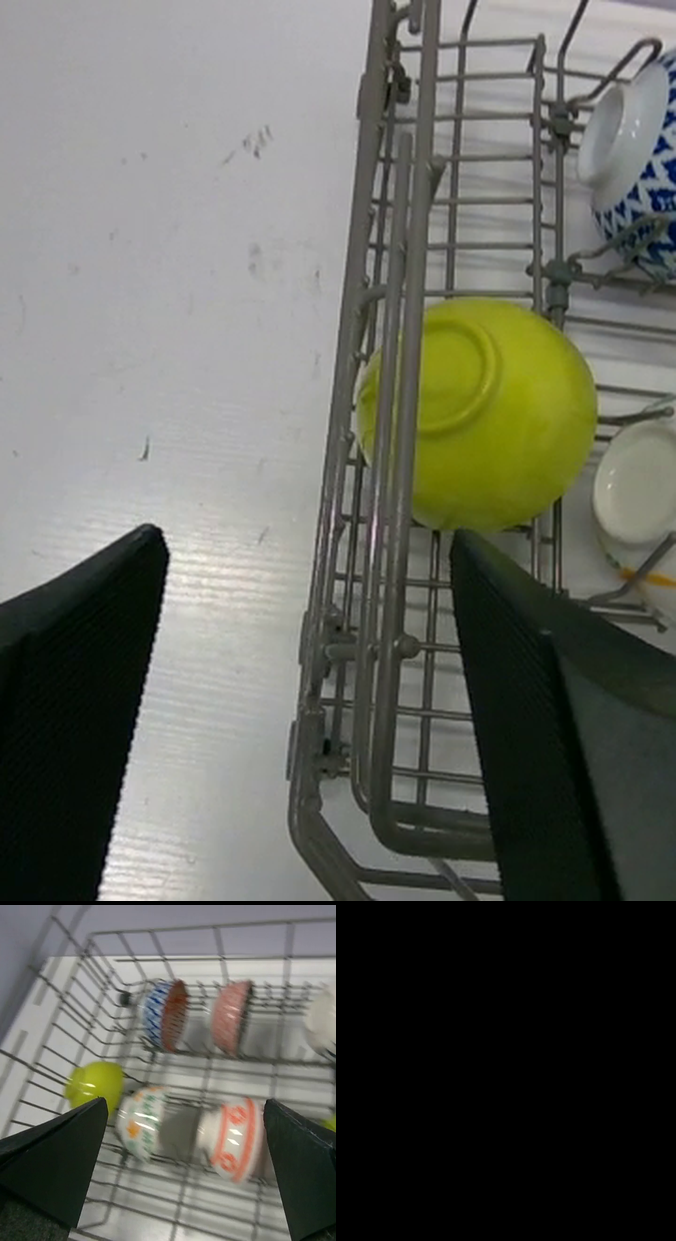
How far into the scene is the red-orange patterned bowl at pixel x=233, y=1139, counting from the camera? The red-orange patterned bowl at pixel x=233, y=1139 lies at roughly 320mm from the camera.
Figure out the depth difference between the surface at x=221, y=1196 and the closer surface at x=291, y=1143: The surface at x=221, y=1196 is more remote from the camera than the surface at x=291, y=1143 by 297mm.
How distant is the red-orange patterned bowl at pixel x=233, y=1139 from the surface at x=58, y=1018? The surface at x=58, y=1018 and the red-orange patterned bowl at pixel x=233, y=1139 are 549mm apart.
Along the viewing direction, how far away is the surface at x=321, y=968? The surface at x=321, y=968 has a depth from the camera of 496mm.
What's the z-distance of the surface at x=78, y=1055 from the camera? The surface at x=78, y=1055 is at a depth of 625mm.
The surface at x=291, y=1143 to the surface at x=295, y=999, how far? Taking depth into account, the surface at x=291, y=1143 and the surface at x=295, y=999 are 456mm apart.
